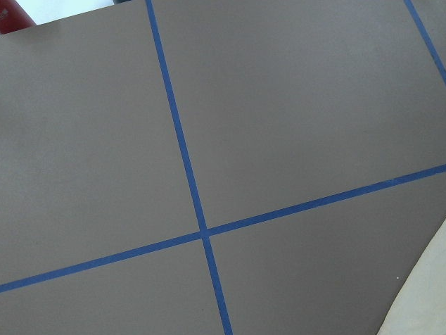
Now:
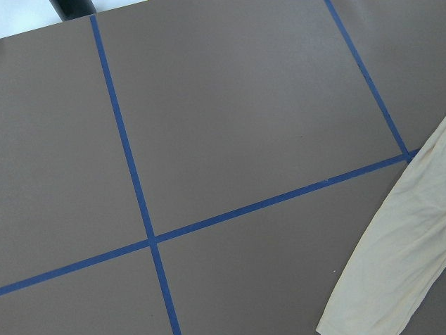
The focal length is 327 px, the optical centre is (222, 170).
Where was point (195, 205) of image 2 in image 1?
[249, 199]
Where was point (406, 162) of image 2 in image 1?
out of view
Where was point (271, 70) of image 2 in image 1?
[334, 58]
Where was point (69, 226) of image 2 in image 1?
[121, 214]
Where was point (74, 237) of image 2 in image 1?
[126, 225]
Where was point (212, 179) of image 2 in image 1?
[268, 172]
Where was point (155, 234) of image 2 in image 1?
[208, 227]
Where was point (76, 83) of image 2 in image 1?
[130, 67]
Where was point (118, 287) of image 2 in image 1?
[169, 278]
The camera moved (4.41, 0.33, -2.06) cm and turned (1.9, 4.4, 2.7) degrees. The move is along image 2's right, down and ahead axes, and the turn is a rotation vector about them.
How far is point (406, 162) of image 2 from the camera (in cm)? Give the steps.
In image 1: out of view, so can't triangulate
Estimated depth ~ 49.5 cm
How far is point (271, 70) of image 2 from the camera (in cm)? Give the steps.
In image 1: (334, 58)
Lens distortion: small
With the camera's turn undone = (334, 58) rotated by (-1.9, -4.4, -2.7) degrees = (301, 68)
Parallax in x = 301 - 271 = 30 px
Pixels from centre = 301 - 222 = 79 px
Depth = (focal length * move right - pixels from centre * move ahead) / parallax = (327 * 4.41 - 79 * (-2.06)) / 30 = (1442.07 - (-162.74)) / 30 = 1604.81 / 30 = 53.5 cm
